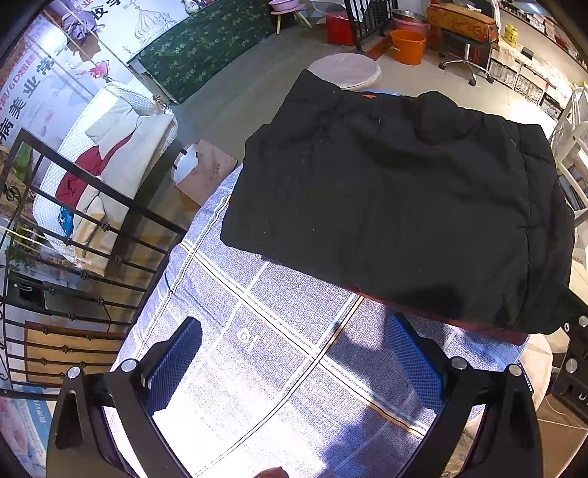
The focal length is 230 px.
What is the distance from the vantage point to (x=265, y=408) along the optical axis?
0.949 feet

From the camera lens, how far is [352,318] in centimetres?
29.1

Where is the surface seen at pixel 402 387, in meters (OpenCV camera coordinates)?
(0.145, 0.195, 0.235)

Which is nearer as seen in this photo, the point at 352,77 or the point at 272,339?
the point at 272,339

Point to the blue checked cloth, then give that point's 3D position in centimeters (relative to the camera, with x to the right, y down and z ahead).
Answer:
(280, 354), at (-2.0, 16.9, 30.9)

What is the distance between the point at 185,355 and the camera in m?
0.089

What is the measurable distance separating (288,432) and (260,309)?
20.9 cm

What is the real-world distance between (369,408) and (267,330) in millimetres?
191

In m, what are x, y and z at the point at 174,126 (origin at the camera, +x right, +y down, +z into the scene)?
(-0.695, -0.663, 1.100)

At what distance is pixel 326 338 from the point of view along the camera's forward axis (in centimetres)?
29.4

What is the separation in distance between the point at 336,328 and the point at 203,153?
3.135 ft

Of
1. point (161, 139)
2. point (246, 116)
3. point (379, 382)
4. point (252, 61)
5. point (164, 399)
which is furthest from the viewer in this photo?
point (252, 61)

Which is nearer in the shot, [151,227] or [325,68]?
[325,68]

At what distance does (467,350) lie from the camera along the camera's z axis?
0.226 metres

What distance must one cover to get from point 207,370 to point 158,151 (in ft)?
3.897

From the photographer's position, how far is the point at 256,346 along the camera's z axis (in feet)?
1.065

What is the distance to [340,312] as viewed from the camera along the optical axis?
0.982 feet

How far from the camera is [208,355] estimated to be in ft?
1.130
